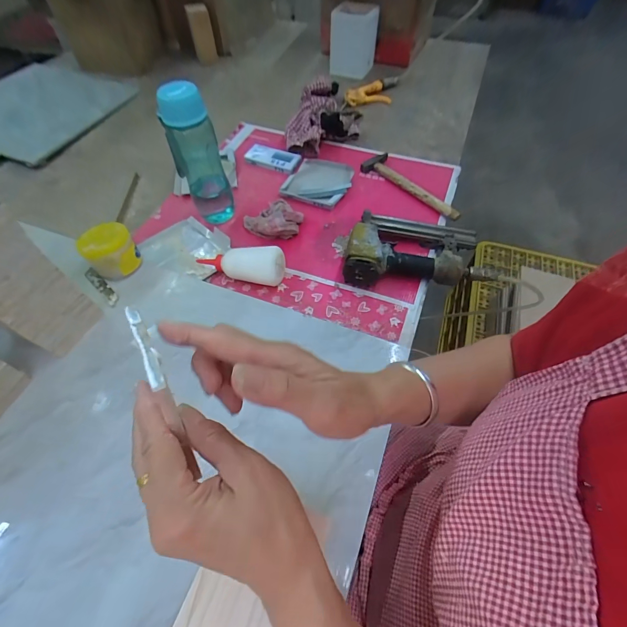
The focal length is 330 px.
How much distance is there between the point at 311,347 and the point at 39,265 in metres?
0.366

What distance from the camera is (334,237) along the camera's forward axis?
0.646m

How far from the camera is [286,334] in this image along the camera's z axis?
1.690 feet

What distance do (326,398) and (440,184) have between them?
0.768 metres

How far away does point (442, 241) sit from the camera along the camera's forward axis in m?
0.601

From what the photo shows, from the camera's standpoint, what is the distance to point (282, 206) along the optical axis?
63.7cm

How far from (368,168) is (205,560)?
75.2 cm

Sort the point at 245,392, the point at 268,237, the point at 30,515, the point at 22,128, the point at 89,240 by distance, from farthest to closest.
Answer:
1. the point at 22,128
2. the point at 268,237
3. the point at 89,240
4. the point at 30,515
5. the point at 245,392

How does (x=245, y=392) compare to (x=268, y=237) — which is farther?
(x=268, y=237)

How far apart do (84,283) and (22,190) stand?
0.386 m

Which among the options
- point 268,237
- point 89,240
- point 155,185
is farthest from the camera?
point 155,185

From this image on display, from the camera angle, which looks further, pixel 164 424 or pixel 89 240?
pixel 89 240

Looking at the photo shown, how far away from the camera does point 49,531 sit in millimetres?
371

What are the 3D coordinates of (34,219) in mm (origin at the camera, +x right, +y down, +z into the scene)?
(-598, -201, 711)

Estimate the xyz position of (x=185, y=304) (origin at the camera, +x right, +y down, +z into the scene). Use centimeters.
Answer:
(-21.1, -1.4, 54.5)

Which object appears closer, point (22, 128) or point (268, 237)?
point (268, 237)

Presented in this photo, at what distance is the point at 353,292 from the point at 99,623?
1.653 feet

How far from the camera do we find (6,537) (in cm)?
36.9

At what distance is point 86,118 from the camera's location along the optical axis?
865 millimetres

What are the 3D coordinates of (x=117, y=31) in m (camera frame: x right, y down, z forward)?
(-0.572, -0.821, 0.966)

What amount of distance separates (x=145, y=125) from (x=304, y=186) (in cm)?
50.2

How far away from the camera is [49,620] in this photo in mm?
332

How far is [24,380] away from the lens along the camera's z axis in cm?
45.4
